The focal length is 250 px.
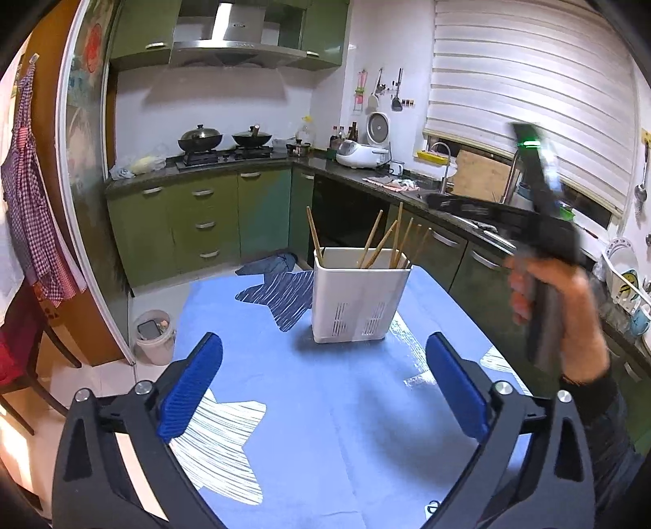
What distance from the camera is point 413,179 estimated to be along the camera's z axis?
4.785 ft

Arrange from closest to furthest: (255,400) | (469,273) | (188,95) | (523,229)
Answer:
(523,229)
(255,400)
(469,273)
(188,95)

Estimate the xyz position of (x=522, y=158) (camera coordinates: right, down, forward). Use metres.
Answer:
(0.167, -0.091, 0.146)

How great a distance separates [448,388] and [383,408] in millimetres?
287

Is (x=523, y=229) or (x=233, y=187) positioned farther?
(x=233, y=187)

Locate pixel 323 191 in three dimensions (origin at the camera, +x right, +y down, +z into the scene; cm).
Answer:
(0.2, -45.1, 145.6)

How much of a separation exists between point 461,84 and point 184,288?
2.307 m

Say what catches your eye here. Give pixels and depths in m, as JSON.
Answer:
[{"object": "blue-covered worktop", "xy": [325, 407], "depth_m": 0.319}, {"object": "white utensil holder", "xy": [357, 295], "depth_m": 0.369}]

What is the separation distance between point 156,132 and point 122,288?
1.166m

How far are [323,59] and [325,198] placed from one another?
3.975 feet

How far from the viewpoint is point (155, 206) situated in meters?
1.237

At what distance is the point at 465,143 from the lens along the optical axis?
4.009 feet

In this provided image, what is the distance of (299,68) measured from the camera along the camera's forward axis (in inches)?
68.98

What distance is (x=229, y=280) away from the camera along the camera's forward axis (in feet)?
1.810

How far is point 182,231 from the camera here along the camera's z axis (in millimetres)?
1435

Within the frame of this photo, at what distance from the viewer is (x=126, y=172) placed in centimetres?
115.9

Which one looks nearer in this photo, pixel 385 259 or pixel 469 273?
pixel 385 259

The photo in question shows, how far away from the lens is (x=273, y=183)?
1656mm
